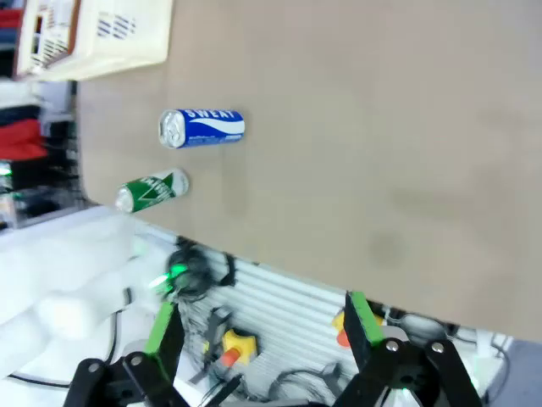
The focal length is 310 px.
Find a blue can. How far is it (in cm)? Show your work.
Pixel: (201, 127)
Edge pixels: (201, 108), (201, 145)
Size in the image = 145 - 108 = 37 px
Physical size ≈ 5.0 cm
Distance from the camera = focal length · physical size / size in the image = 310 · 5.0 / 37 = 41.9 cm
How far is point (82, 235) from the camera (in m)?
1.618
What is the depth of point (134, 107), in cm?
58.3
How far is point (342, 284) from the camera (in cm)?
44.8
